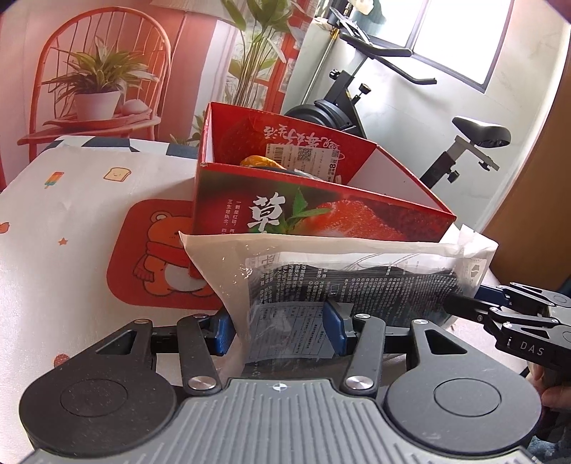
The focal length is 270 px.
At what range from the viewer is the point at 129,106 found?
0.62 meters

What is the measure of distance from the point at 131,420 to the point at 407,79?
4.672 feet

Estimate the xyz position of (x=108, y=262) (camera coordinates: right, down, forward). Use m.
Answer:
(-0.185, 0.023, 0.243)

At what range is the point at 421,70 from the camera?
0.99m

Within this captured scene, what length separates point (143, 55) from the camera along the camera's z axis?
0.54 meters

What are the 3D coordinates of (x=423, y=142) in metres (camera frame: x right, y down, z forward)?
(0.695, -0.483, 1.108)

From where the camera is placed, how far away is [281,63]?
851mm

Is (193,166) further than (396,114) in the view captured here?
No

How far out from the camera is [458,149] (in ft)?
2.62

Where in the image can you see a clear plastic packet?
(357,275)

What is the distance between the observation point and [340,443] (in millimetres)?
41

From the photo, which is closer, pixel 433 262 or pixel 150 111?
pixel 433 262

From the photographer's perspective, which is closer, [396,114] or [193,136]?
[193,136]

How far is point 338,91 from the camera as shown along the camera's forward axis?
3.526 feet

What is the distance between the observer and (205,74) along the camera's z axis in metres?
0.71

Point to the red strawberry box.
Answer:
[321, 221]

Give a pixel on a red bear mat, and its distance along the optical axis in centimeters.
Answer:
[156,257], 27.2 centimeters

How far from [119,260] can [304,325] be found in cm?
21.2

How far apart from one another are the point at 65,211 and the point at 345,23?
49.29 inches

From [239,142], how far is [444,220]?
31.8cm
